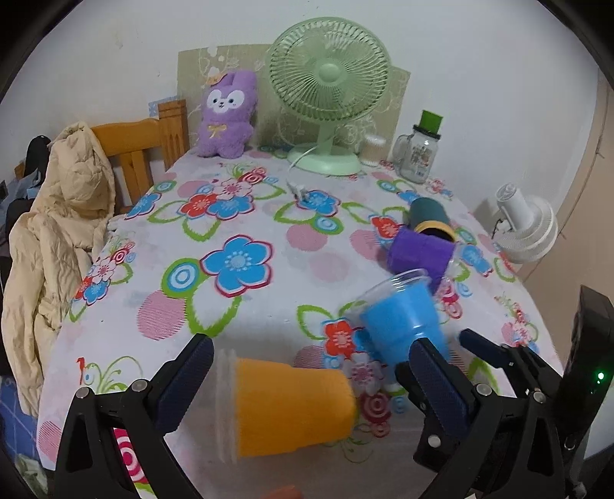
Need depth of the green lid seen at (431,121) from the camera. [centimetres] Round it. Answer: 41 cm or so.
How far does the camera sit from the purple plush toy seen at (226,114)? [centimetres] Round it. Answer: About 41 cm.
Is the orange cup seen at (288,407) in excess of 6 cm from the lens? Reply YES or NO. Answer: YES
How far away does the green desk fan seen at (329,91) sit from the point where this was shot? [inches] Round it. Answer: It's 12 in away.
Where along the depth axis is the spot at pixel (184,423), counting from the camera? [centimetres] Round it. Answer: About 14 cm from the camera.
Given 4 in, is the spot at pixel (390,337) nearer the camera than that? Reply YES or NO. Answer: NO
